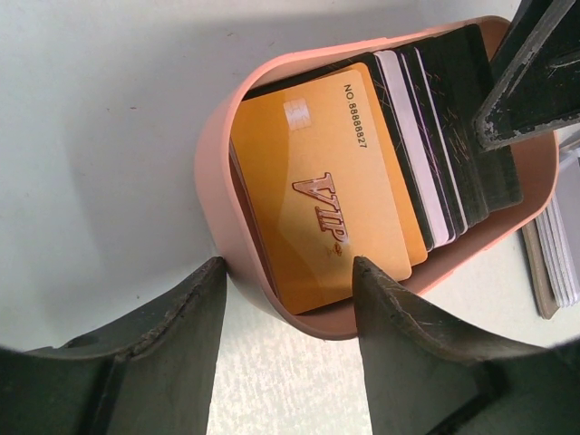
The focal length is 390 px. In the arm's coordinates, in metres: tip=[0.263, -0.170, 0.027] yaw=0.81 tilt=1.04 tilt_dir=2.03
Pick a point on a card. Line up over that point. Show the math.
Card: pixel (323, 207)
Spot straight below the gripper: (286, 265)
Offset right in the image ≈ 0.013 m
Offset up in the image ≈ 0.022 m
Image right, in the arm's axes = (cos(yaw), sin(yaw)) = (cos(0.81), sin(0.81)) = (0.689, 0.724)
Image up, in the arm's axes = (-sin(yaw), cos(yaw)) = (-0.724, 0.689)
Move = offset right × image right + offset up × image up = 0.013 × (0.689, 0.724) + 0.022 × (-0.724, 0.689) = (-0.007, 0.025) m
New position = tip + move = (0.263, -0.170) + (-0.007, 0.025) = (0.256, -0.145) m
Length of the move = √((-0.007)² + 0.025²) = 0.026 m
Lined up already (within 0.02 m)? 0.026 ≥ 0.02, so no
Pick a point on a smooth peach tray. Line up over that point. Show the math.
Smooth peach tray: pixel (441, 265)
Spot straight below the gripper: (286, 265)
Offset right in the image ≈ 0.065 m
Offset up in the image ≈ -0.002 m
Image right, in the arm's axes = (cos(yaw), sin(yaw)) = (cos(0.81), sin(0.81)) = (0.689, 0.724)
Image up, in the arm's axes = (-sin(yaw), cos(yaw)) = (-0.724, 0.689)
Move = offset right × image right + offset up × image up = 0.065 × (0.689, 0.724) + (-0.002) × (-0.724, 0.689) = (0.046, 0.046) m
New position = tip + move = (0.263, -0.170) + (0.046, 0.046) = (0.309, -0.124) m
Length of the move = √(0.046² + 0.046²) = 0.065 m
Lined up already (within 0.02 m)? 0.065 ≥ 0.02, so no
